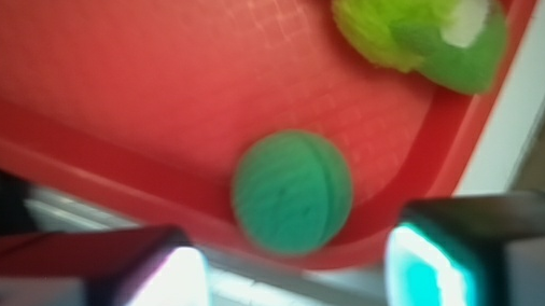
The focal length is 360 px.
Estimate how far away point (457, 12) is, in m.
0.109
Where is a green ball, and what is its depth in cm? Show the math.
Location: (291, 180)
Opposite edges: (291, 130), (291, 254)
Size in the image = 254 − 130 = 124 px
Physical size ≈ 4.2 cm
Distance = focal length × physical size ÷ size in the image = 360 × 4.2 ÷ 124 = 12.2 cm
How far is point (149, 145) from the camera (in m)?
0.133
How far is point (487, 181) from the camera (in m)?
0.163
